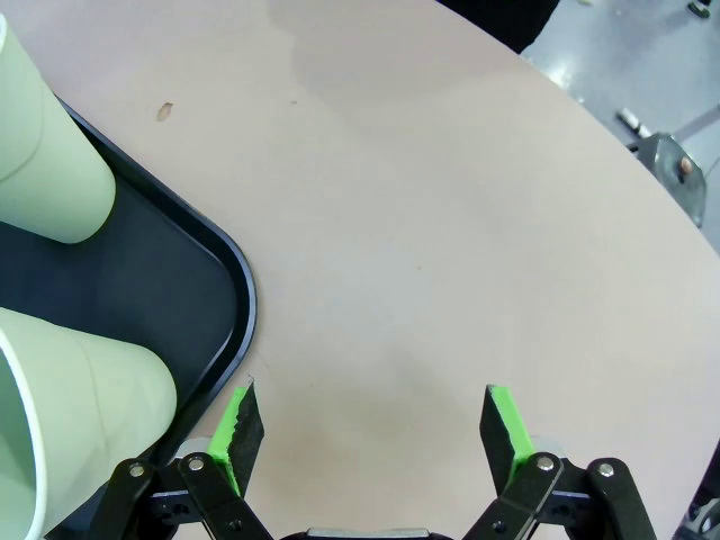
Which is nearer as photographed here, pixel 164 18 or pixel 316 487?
pixel 316 487

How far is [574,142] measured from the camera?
301 mm

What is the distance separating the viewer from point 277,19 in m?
0.281

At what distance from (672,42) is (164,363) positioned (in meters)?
2.941

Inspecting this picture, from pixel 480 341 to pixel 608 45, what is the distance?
2.108 m

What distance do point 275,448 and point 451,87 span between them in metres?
0.291

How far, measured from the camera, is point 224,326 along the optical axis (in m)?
0.235

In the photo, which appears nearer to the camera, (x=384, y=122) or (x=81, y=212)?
(x=81, y=212)

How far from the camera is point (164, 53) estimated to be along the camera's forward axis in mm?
264

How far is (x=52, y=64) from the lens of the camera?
24.9 centimetres

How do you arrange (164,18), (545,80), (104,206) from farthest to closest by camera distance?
(545,80), (164,18), (104,206)

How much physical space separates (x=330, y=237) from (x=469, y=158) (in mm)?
120

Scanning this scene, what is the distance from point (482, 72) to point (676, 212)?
0.771 ft

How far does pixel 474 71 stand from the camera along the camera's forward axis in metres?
0.297

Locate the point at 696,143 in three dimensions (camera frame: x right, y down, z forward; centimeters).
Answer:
(175.5, -74.0, 151.6)

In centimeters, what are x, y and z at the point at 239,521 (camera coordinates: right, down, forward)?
(-2.6, 4.9, 7.2)

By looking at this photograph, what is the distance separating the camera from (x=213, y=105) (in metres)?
0.262

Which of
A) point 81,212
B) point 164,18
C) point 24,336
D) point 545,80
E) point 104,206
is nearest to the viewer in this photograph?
point 24,336

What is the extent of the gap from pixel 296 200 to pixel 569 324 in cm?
21.4

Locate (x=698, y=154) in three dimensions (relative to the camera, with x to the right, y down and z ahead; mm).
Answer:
(1731, -669, 1502)

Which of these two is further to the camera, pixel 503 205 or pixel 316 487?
pixel 503 205

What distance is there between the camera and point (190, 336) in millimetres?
231

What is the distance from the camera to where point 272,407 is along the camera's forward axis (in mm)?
238
